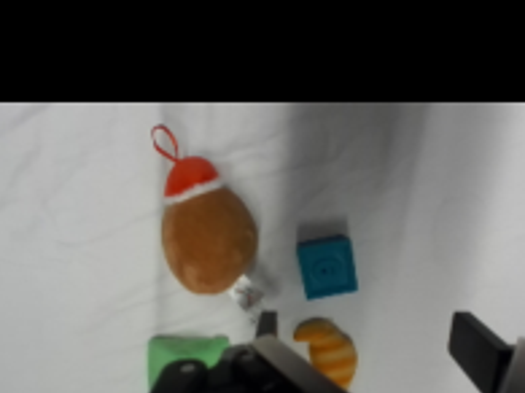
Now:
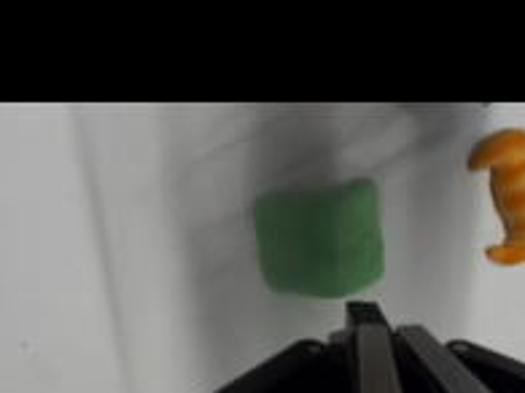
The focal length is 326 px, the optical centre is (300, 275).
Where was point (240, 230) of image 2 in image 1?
[139, 355]
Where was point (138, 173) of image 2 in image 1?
[77, 313]
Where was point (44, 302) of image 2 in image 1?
[4, 381]
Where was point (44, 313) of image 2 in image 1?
[2, 388]
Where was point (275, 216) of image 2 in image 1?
[156, 356]
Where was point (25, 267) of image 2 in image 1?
out of view
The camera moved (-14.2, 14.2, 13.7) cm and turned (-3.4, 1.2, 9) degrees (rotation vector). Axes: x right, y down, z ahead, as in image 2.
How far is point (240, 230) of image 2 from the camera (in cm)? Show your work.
Match in image 1: (139, 355)
Lens distortion: small
Without the rotation = (139, 355) rotated by (3.4, -1.2, -9) degrees = (146, 360)
Parallax in y = 360 − 230 = 130 px
Pixels from centre = 360 − 275 = 85 px
Depth = (focal length × move down − pixels from centre × move ahead) / parallax = (326 × 14.2 − 85 × 13.7) / 130 = (4629.2 − 1164.5) / 130 = 3464.7 / 130 = 26.7 cm
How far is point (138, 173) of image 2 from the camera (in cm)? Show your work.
Match in image 1: (77, 313)
Lens distortion: small
Without the rotation = (77, 313) rotated by (3.4, -1.2, -9) degrees = (76, 329)
Parallax in y = 329 − 173 = 156 px
Pixels from centre = 329 − 275 = 54 px
Depth = (focal length × move down − pixels from centre × move ahead) / parallax = (326 × 14.2 − 54 × 13.7) / 156 = (4629.2 − 739.8) / 156 = 3889.4 / 156 = 24.9 cm
